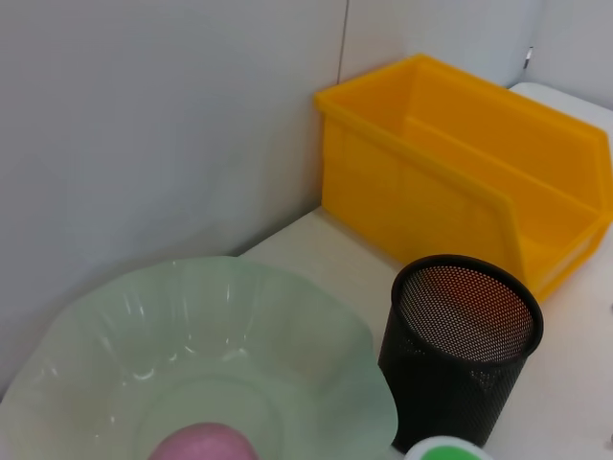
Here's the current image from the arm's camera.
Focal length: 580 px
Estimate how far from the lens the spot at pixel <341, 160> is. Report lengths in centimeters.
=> 48.9 cm
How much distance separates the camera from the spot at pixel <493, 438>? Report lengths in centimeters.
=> 37.9 cm
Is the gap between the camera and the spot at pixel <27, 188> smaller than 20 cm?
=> no
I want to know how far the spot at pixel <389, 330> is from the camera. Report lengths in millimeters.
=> 339 mm
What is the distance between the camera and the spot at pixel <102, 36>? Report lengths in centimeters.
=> 31.3 cm
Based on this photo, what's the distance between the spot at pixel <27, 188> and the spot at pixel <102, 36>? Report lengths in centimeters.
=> 9.3 cm
